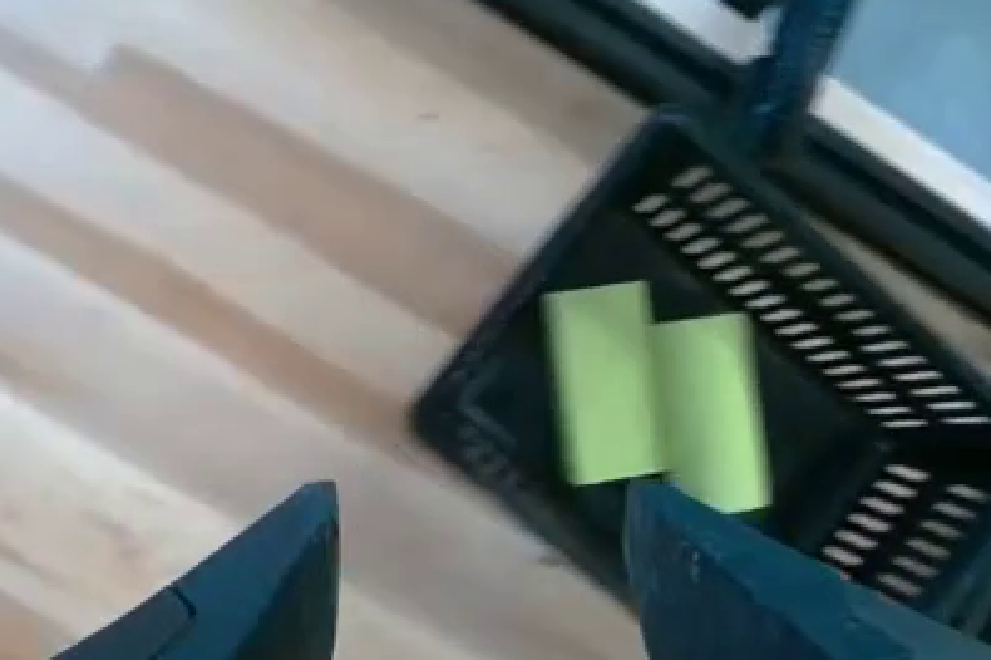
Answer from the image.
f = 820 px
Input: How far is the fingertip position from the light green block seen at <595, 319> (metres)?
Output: 0.154m.
